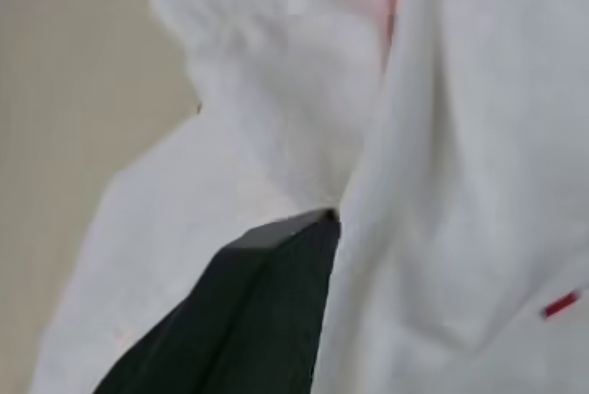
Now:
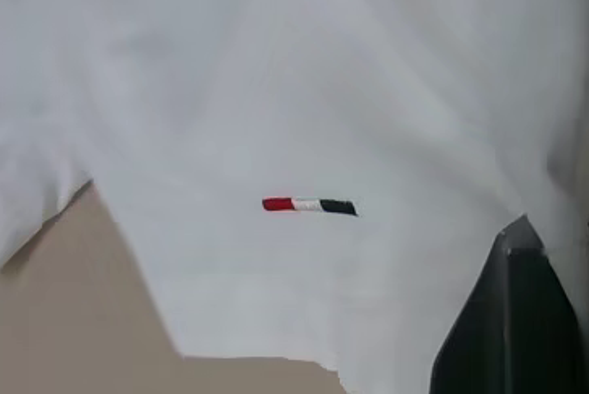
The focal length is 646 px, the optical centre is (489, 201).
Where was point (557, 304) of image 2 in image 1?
on the gripper
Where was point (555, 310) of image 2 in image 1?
on the gripper
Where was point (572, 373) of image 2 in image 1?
on the gripper
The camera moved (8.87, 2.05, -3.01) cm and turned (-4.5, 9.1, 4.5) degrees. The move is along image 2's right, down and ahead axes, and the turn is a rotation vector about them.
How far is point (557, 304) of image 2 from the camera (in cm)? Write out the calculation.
In image 1: it moves with the camera, so can't triangulate
Estimated depth ≈ 6.9 cm
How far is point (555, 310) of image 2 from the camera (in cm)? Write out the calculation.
In image 1: it moves with the camera, so can't triangulate
Estimated depth ≈ 6.9 cm
